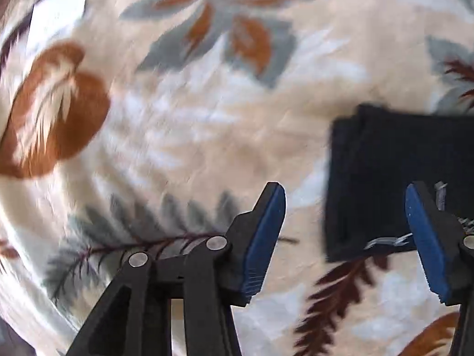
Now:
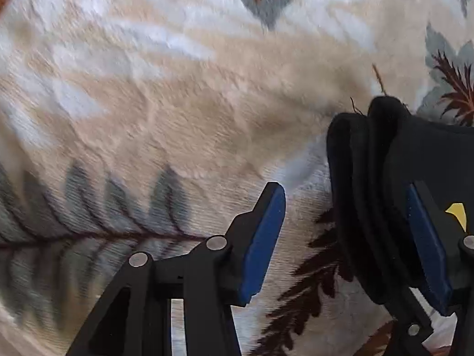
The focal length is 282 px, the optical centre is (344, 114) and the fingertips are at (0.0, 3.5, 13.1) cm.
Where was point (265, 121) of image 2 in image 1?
[283, 151]
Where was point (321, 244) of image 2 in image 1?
[350, 238]
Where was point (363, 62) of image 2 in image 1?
[359, 91]
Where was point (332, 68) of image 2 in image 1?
[327, 103]
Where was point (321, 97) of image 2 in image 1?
[321, 126]
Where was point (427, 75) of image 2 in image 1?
[438, 81]
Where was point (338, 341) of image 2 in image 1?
[385, 329]
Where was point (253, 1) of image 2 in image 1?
[259, 76]
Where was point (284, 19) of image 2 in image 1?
[283, 81]
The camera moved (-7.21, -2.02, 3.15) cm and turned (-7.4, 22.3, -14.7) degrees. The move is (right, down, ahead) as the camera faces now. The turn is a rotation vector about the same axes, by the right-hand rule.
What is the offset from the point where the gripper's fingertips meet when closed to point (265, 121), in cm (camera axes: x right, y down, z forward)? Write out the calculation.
Match in image 1: (283, 151)
Lens distortion: small
Without the rotation = (283, 151) rotated by (7.4, -22.3, 14.7) degrees = (148, 82)
Disparity in x = 148 - 265 = -117 px
Pixels from centre = 148 - 344 = -196 px
Depth = (focal length · move right - pixels from centre · move ahead) / disparity = (282 · (-7.21) - (-196) · 3.15) / (-117) = (-2033.22 - (-617.4)) / (-117) = -1415.82 / (-117) = 12.1 cm
Right of the camera = (x - centre x) · depth / focal length = (265 - 344) · 12.1 / 282 = -3.4 cm
Down from the camera = (y - centre y) · depth / focal length = (121 - 114) · 12.1 / 282 = 0.3 cm
Offset = (right, down, depth) - fingertips = (-3.4, 0.3, 12.1) - (0.0, 3.5, 13.1) = (-3.4, -3.2, -1.0) cm
If I closed now, would that point be between the fingertips? no
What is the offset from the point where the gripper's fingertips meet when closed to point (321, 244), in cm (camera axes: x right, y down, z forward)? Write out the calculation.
Match in image 1: (350, 238)
Lens distortion: significant, but it mostly cancels in the depth
Without the rotation = (350, 238) rotated by (7.4, -22.3, 14.7) degrees = (209, 189)
Disparity in x = 209 - 321 = -112 px
Pixels from centre = 209 - 344 = -135 px
Depth = (focal length · move right - pixels from centre · move ahead) / disparity = (282 · (-7.21) - (-135) · 3.15) / (-112) = (-2033.22 - (-425.25)) / (-112) = -1607.97 / (-112) = 14.4 cm
Right of the camera ≈ -1.2 cm
Down from the camera ≈ 7.1 cm
Offset = (right, down, depth) - fingertips = (-1.2, 7.1, 14.4) - (0.0, 3.5, 13.1) = (-1.2, 3.6, 1.3) cm
If I closed now, would that point be between the fingertips? no
